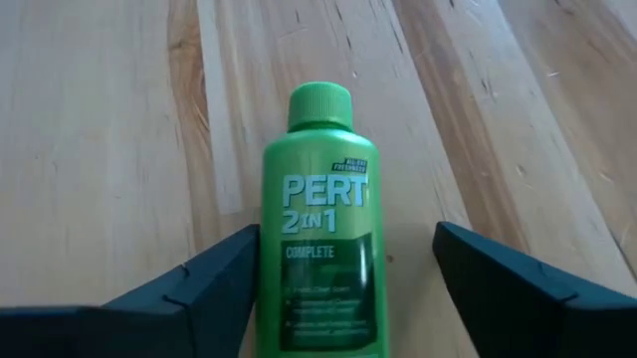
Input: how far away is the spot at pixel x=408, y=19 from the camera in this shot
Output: Around 13.3 cm
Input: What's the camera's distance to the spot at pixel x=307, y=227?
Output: Around 8.6 cm
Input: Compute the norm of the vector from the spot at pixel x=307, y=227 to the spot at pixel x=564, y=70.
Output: Around 11.7 cm
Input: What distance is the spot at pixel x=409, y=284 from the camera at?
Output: Around 10.5 cm
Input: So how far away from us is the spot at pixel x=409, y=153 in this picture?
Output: Around 11.7 cm
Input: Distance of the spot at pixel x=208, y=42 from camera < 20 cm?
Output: Yes
